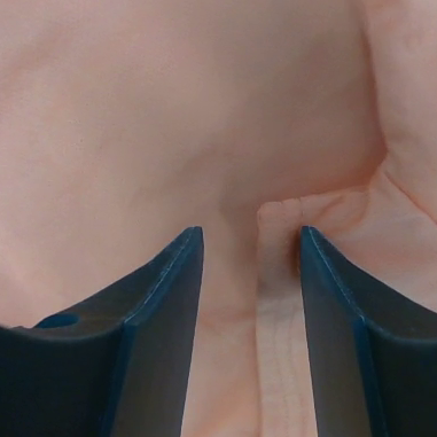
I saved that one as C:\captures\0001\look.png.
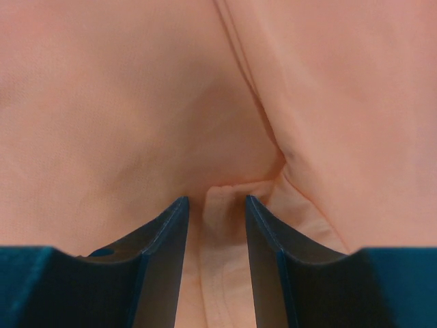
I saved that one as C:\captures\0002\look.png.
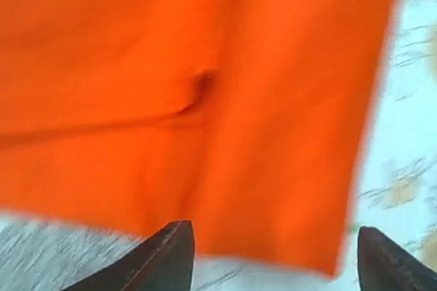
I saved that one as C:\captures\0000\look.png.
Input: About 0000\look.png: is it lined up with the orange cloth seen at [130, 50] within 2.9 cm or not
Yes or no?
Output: no
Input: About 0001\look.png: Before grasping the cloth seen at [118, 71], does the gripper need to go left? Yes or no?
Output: yes
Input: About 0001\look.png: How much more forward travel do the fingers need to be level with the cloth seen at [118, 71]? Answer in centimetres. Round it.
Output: The forward offset of the cloth seen at [118, 71] from the gripper's fingertips along the tool axis is 5 cm.
